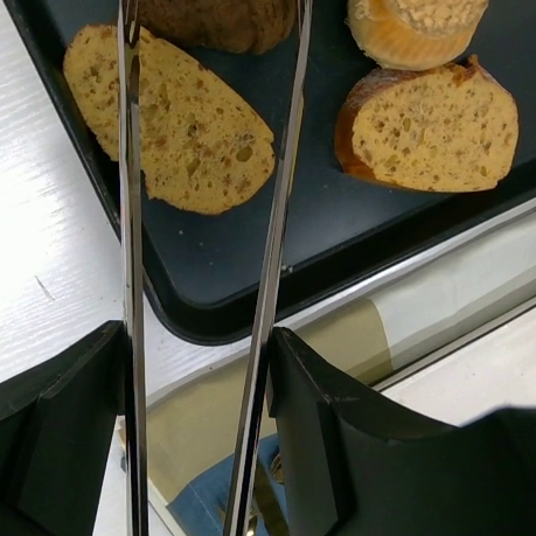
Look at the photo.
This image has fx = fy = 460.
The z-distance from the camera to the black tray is 0.285 meters.
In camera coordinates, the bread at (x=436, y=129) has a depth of 0.257 meters.
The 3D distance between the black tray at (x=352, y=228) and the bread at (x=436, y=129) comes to 0.072 meters.
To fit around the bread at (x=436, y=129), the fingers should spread 0.064 meters.
